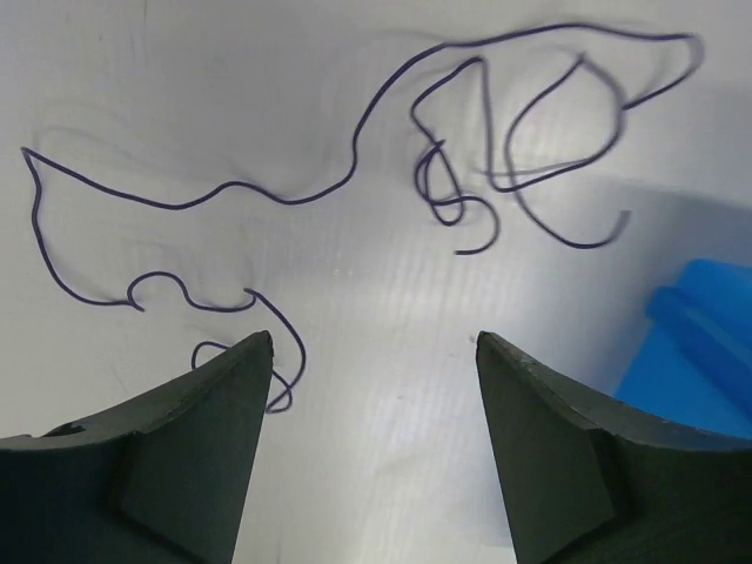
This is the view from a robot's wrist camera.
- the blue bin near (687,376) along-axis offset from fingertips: 1.6 cm.
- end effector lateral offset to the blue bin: 13.8 cm to the right.
